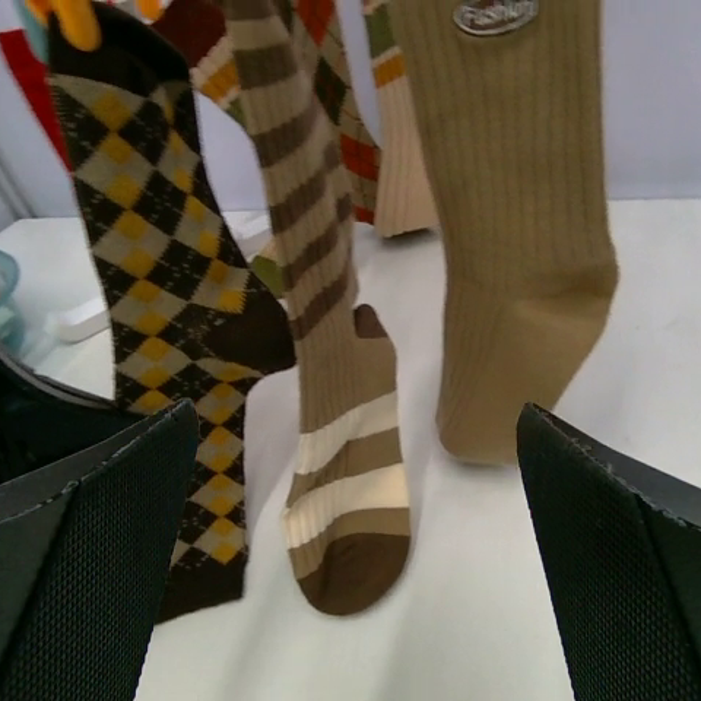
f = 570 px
Q: Holding the gripper still, which way must the argyle sock at (199, 329) be shifted, right or left as the camera sees it, to end up at the gripper?
A: right
Q: If a robot asked for the rightmost of the striped sock at (345, 519) and the argyle sock at (199, 329) picked the striped sock at (345, 519), did it make a mistake?
A: no
